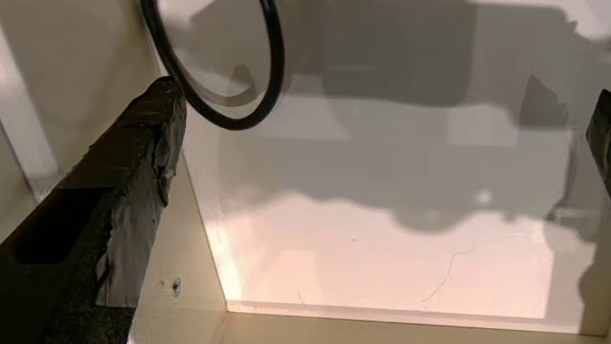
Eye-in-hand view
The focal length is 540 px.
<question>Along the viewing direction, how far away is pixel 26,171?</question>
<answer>16.0 centimetres.</answer>
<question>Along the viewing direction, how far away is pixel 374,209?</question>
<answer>22.4 centimetres.</answer>
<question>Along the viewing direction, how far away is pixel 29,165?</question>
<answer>15.9 centimetres.</answer>
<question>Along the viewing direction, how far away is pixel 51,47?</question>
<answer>15.7 centimetres.</answer>
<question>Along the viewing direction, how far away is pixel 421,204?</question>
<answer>21.8 centimetres.</answer>
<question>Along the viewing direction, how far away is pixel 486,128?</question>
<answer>19.3 centimetres.</answer>
